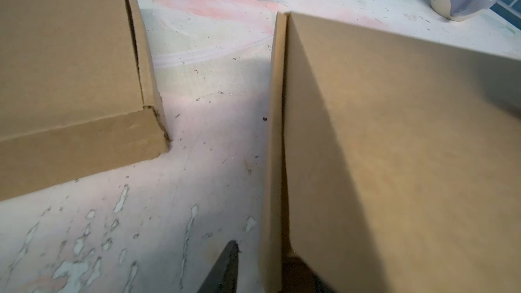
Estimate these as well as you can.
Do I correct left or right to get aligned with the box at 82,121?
left

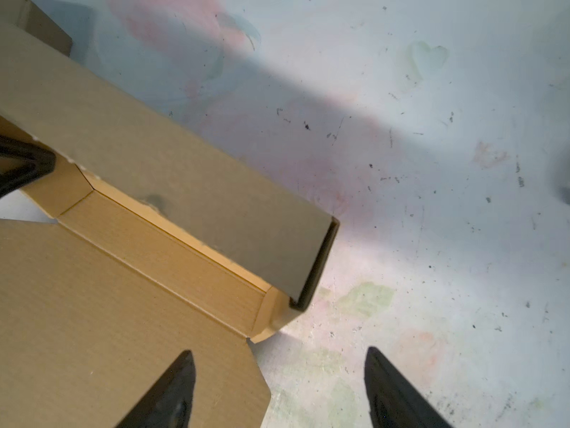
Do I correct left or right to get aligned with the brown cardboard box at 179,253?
left

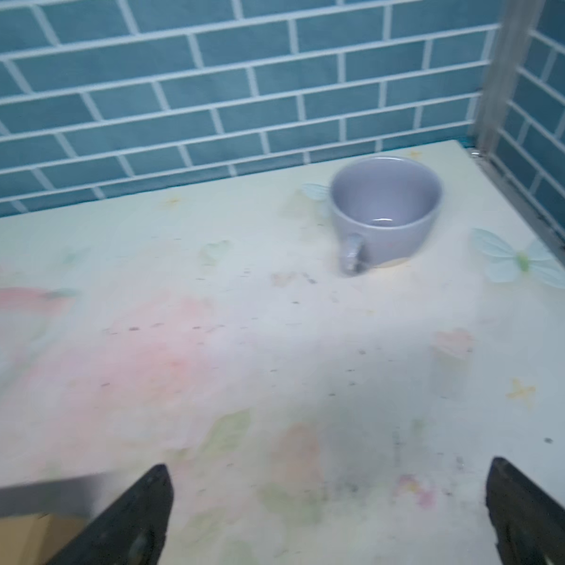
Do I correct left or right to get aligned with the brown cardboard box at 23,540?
left

